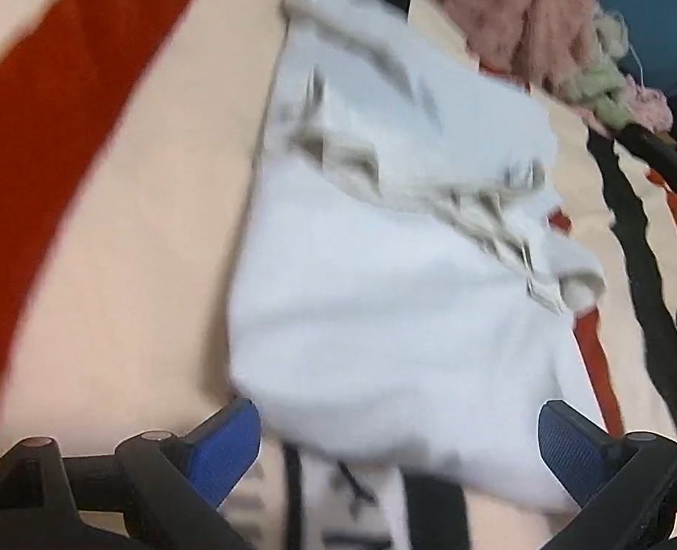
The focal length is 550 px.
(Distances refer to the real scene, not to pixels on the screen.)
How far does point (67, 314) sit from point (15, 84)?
0.446 feet

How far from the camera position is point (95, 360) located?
189mm

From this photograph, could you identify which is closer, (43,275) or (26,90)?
(43,275)

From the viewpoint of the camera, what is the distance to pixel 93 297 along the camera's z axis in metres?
0.20

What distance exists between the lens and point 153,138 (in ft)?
0.88

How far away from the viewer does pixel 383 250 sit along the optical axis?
0.912ft

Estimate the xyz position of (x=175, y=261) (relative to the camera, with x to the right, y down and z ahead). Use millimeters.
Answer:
(-71, -6, 232)

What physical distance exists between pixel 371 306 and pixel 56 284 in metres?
0.14

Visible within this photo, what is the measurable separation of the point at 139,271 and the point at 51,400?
0.225 feet

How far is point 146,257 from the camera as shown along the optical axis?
225 millimetres

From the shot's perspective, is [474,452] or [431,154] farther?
[431,154]

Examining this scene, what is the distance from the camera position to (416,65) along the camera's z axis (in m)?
0.38

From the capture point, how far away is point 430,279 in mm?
283

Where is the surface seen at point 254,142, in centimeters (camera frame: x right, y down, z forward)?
(-4.8, -7.5, 30.4)

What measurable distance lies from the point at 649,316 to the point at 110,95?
1.807 ft

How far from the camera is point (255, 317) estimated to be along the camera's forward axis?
0.722ft

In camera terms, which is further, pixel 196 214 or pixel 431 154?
pixel 431 154

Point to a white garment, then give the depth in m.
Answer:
(397, 280), 0.271 m
